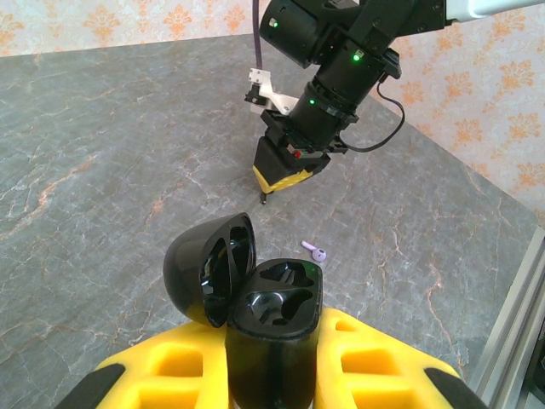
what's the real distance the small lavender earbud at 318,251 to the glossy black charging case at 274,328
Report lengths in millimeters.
About 333mm

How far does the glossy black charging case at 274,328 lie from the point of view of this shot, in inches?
About 2.7in

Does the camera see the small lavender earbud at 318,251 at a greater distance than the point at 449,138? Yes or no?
No

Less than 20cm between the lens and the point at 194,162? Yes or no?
No

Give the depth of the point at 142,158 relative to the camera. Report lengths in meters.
About 0.422m

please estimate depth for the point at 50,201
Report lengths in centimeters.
About 34.5cm

